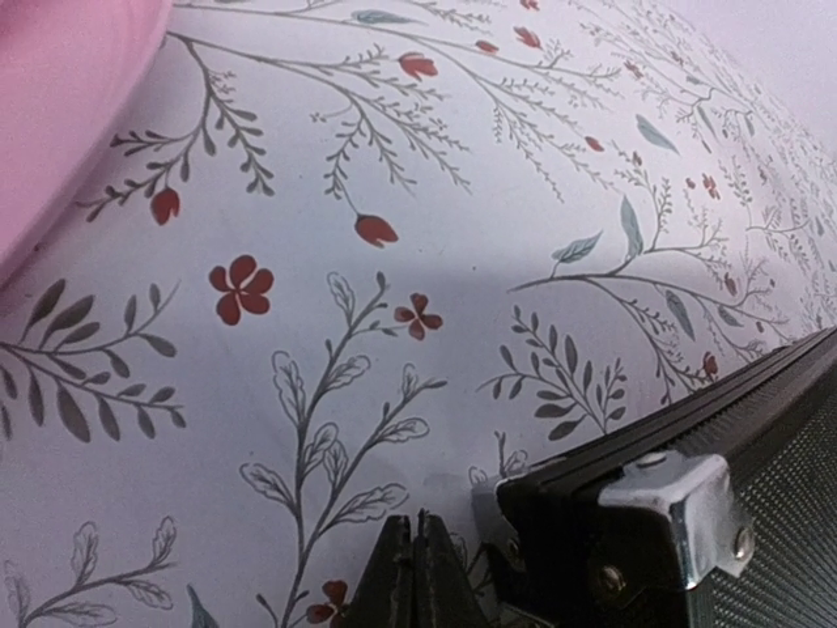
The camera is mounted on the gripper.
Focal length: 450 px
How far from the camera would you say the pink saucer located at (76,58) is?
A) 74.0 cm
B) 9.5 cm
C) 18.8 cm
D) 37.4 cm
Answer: B) 9.5 cm
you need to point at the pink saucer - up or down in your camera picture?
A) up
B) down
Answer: A) up
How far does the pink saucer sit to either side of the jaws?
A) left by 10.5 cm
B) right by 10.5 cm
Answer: A) left by 10.5 cm
